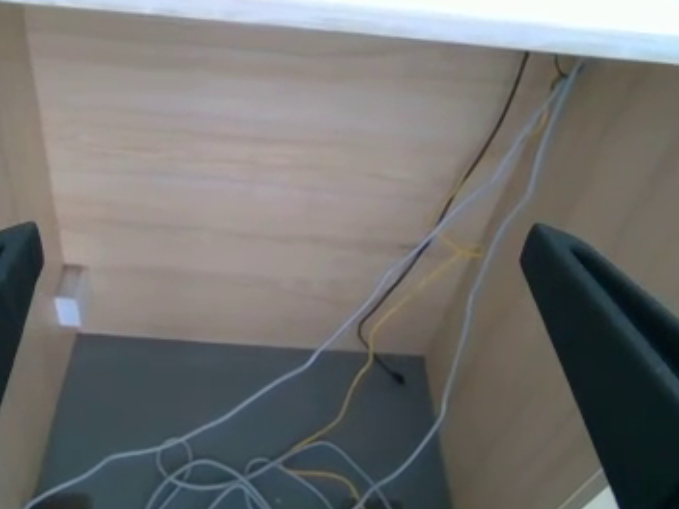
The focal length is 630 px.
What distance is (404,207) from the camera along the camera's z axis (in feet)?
3.678

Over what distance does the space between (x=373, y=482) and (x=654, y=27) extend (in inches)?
38.99

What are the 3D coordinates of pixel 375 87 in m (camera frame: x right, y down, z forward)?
(0.047, -0.238, 0.956)

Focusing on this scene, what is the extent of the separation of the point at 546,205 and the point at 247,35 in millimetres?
485

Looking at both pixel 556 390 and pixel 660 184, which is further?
pixel 556 390

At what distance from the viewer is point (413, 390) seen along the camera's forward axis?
4.407 ft

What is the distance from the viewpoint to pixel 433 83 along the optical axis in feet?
3.151

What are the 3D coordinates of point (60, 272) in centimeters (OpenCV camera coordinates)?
(-50.7, 3.4, 112.1)

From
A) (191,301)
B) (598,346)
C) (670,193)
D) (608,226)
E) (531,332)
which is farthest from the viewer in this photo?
(191,301)

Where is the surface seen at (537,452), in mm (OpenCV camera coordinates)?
(270, 277, 950)

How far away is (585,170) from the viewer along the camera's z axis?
898mm

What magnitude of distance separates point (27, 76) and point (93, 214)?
0.916 feet

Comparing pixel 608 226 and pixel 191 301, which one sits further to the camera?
pixel 191 301

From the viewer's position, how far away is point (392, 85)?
0.956 metres

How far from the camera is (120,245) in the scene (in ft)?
3.694

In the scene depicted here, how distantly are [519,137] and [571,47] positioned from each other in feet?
2.166

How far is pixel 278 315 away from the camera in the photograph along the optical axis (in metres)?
1.292

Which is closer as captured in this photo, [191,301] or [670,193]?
[670,193]

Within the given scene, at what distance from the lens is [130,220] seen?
1.087 meters

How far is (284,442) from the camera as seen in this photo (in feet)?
4.002

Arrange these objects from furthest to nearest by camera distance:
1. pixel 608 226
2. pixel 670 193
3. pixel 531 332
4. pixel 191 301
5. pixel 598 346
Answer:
pixel 191 301
pixel 531 332
pixel 608 226
pixel 670 193
pixel 598 346

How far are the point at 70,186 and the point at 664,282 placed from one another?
84.1cm

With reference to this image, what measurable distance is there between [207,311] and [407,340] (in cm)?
41.9
